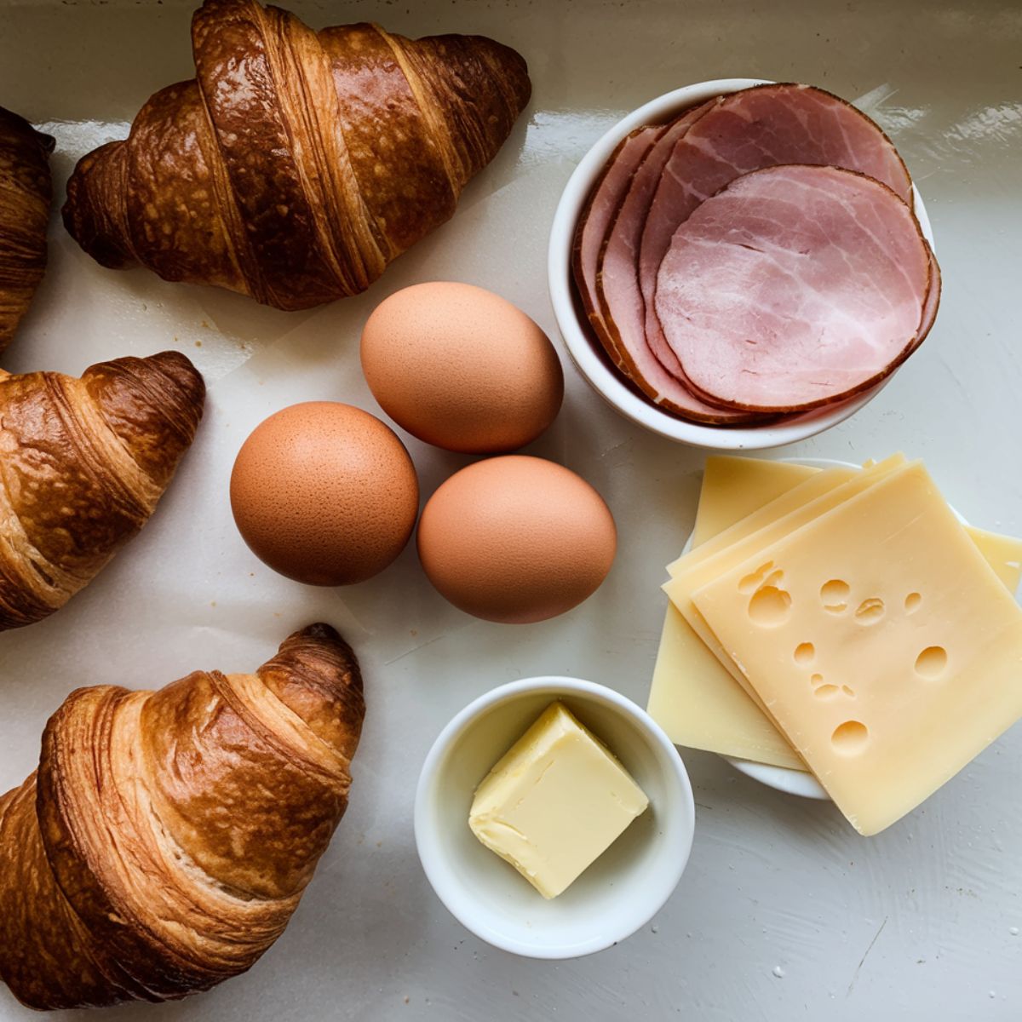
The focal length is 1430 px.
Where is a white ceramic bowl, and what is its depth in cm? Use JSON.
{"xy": [589, 344], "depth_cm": 41.7}
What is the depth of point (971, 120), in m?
0.450
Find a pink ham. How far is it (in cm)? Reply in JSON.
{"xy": [630, 301], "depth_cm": 41.7}
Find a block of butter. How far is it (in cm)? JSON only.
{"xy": [554, 802], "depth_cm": 41.5}
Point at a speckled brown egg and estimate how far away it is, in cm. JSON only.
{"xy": [462, 368], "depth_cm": 39.7}
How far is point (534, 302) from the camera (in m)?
0.450
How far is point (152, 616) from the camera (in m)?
0.450
